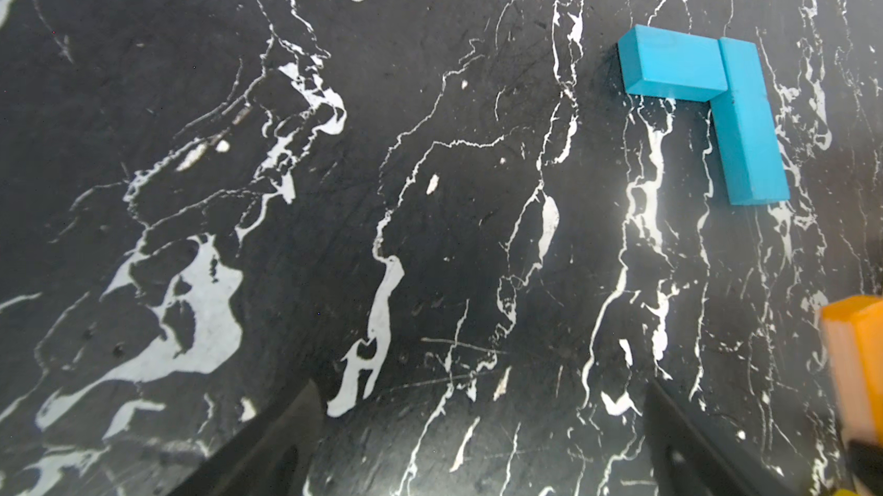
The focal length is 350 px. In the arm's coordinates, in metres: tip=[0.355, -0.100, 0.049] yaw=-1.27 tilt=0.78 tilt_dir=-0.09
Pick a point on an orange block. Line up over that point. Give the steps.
Orange block: at (870, 370)
Where the gripper would land: (445, 367)
Gap right in the image ≈ 0.162 m
Gap up in the image ≈ -0.003 m
Image right, in the arm's axes = (cos(yaw), sin(yaw)) = (cos(-1.27), sin(-1.27)) = (0.296, -0.955)
Image up, in the arm's axes = (-sin(yaw), cos(yaw)) = (0.955, 0.296)
Move = gap right × image right + gap up × image up = 0.162 × (0.296, -0.955) + (-0.003) × (0.955, 0.296) = (0.045, -0.156) m
Target = tip + move = (0.355, -0.100) + (0.045, -0.156) = (0.400, -0.256) m
Distance to move = √(0.045² + (-0.156)²) = 0.162 m
Lined up already (within 0.02 m)? 0.162 ≥ 0.02, so no
